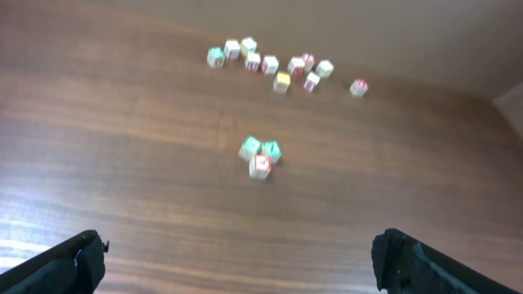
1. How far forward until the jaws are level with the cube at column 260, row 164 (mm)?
Approximately 368mm
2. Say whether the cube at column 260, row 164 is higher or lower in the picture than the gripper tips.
Higher
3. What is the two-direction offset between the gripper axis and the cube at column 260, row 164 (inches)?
Right by 1.3in and down by 7.1in
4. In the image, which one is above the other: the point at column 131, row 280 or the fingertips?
The fingertips
